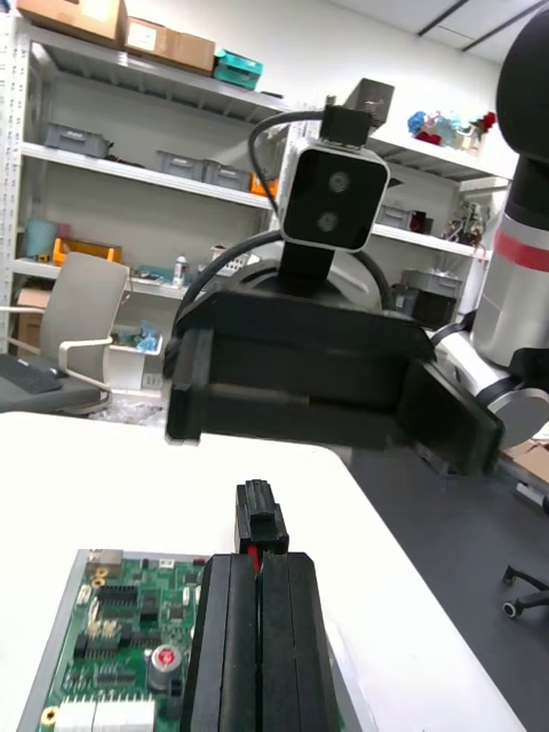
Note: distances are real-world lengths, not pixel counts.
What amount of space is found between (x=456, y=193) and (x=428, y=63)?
2.764ft

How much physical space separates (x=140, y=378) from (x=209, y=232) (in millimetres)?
1029

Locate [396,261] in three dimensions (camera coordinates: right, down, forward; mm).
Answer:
(896, -737, 3198)

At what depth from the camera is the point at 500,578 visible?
182.6cm

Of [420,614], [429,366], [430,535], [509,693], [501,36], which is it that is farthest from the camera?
[501,36]

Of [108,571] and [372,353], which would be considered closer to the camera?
[372,353]

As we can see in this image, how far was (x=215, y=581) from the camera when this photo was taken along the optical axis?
0.10 m

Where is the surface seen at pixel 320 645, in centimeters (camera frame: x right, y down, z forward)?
(0.9, 5.2, 8.3)

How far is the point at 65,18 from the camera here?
2.02 meters

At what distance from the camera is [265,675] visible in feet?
0.25

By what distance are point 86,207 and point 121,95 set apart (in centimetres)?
67.8

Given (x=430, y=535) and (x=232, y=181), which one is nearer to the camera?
(x=430, y=535)

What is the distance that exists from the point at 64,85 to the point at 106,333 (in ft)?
5.72

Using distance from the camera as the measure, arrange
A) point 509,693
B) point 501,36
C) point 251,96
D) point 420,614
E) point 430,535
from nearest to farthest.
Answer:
point 420,614 → point 509,693 → point 430,535 → point 251,96 → point 501,36

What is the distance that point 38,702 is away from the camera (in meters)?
0.25

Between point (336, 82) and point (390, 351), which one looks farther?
point (336, 82)

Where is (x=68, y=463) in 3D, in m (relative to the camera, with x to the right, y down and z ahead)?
(-0.348, 0.171, 0.768)

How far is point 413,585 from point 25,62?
2704 mm

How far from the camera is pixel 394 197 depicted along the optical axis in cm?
307.2

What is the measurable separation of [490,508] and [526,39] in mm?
2582

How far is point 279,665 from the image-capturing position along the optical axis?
77mm

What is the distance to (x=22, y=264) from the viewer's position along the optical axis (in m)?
2.31

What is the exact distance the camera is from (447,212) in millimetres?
3164
